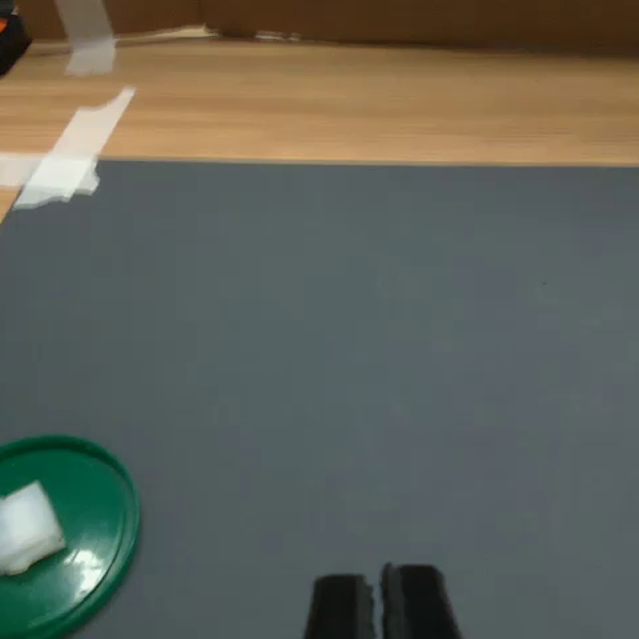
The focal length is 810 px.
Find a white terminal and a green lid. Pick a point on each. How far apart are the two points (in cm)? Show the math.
White terminal: pixel (20, 529), depth: about 29.3 cm
Green lid: pixel (87, 561), depth: about 29.7 cm
Offset in the image plane: about 2.6 cm
Depth offset = 29.7 - 29.3 = 0.4 cm
Total distance = sqrt(offset in the image plane^2 + depth offset^2) = sqrt(2.6^2 + 0.4^2) = 2.6 cm
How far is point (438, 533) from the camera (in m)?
0.302
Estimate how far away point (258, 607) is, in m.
0.285
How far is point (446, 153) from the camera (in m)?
0.469
